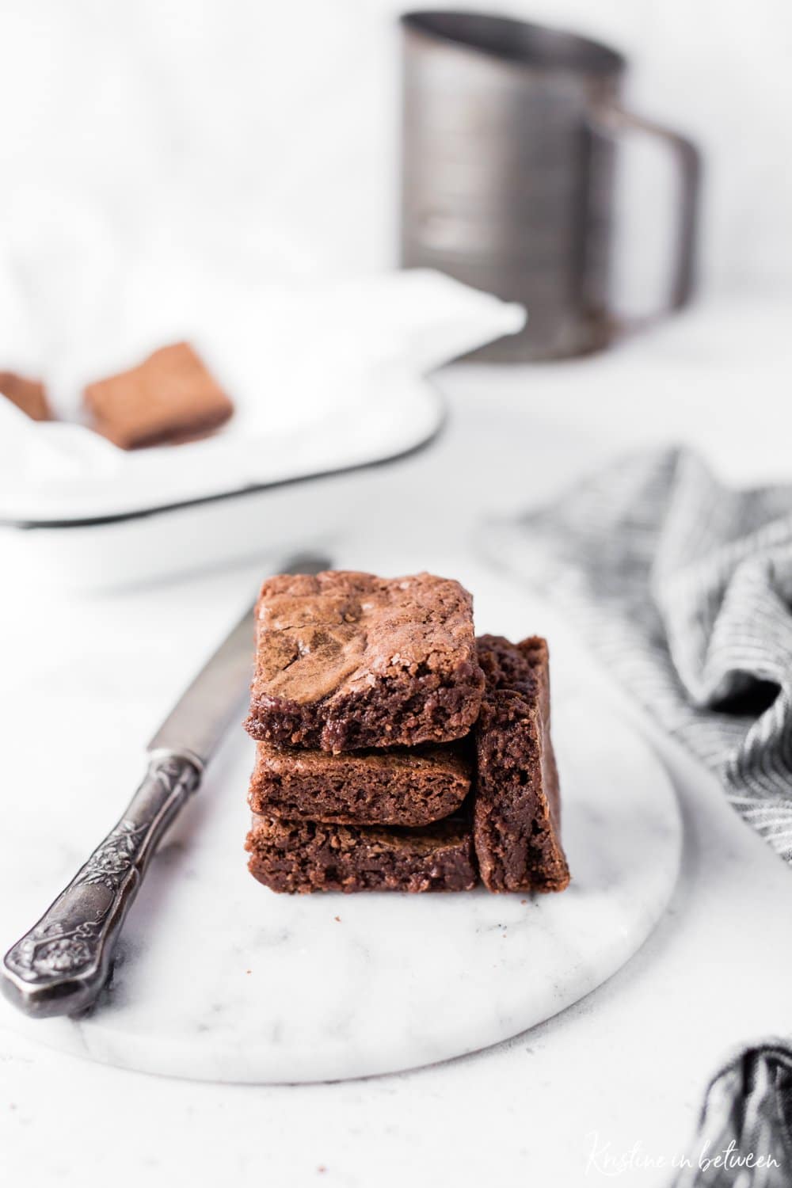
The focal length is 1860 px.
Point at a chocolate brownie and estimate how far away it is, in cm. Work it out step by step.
Location: (516, 771)
Endpoints: (507, 641), (521, 890)
Size in the image = √((521 - 507)² + (890 - 641)²) = 249 px
Actual size ≈ 5.7 cm
Depth = focal length · actual size / size in the image = 1860 · 5.7 / 249 = 42.6 cm
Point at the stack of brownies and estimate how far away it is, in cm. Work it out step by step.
Location: (397, 743)
Endpoints: (268, 579), (518, 890)
Size in the image = √((518 - 268)² + (890 - 579)²) = 399 px
Actual size ≈ 9.0 cm
Depth = focal length · actual size / size in the image = 1860 · 9.0 / 399 = 42.0 cm
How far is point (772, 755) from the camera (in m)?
0.461
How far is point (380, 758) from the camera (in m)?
0.418
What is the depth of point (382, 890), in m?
0.430
